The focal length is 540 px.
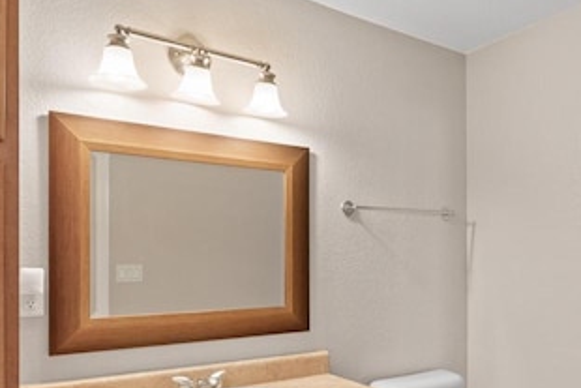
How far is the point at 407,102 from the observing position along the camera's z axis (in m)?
2.72

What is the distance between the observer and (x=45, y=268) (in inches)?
74.5

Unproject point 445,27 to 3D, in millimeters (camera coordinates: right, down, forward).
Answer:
(780, -823, 2662)

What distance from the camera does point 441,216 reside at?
108 inches

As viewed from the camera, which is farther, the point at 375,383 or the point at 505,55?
the point at 505,55

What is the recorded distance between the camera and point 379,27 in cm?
267

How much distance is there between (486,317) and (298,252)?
3.71 ft

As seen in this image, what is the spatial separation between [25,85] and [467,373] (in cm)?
235

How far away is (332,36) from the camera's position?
8.30 ft

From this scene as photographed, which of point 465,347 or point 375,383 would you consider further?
point 465,347

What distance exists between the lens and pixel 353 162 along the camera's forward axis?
251cm

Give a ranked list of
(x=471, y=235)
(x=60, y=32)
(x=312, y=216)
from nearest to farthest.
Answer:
(x=60, y=32)
(x=312, y=216)
(x=471, y=235)

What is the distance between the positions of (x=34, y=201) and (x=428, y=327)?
1797 millimetres

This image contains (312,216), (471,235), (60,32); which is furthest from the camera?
(471,235)

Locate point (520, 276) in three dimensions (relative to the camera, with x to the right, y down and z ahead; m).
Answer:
(1.15, 0.41, 2.50)

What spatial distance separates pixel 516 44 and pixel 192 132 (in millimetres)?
1673

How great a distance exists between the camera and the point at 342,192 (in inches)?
96.8

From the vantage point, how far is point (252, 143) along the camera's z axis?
7.39ft

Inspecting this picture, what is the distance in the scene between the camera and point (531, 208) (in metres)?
2.48

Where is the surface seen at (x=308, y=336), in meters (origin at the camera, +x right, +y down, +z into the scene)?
(0.08, 0.62, 2.30)

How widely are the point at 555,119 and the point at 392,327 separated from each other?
127 centimetres

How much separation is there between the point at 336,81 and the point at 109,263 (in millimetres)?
1242

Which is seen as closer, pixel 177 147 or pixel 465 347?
pixel 177 147
